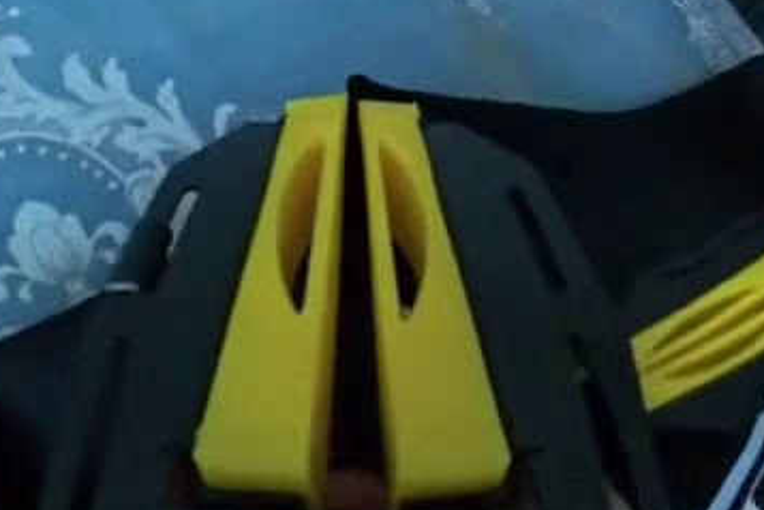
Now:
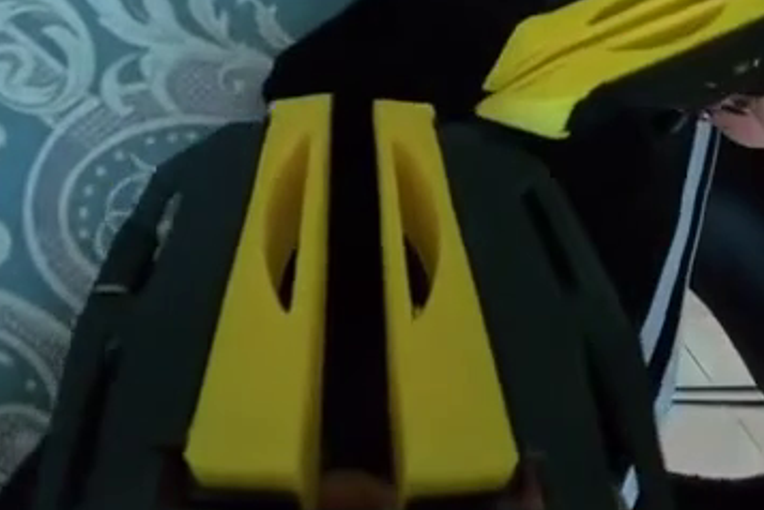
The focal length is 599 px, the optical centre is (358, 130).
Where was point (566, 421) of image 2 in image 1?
on the gripper
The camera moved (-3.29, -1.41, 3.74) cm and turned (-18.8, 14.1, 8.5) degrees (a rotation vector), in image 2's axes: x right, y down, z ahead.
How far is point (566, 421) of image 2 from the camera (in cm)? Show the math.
Match in image 1: it moves with the camera, so can't triangulate
Depth ≈ 6.5 cm
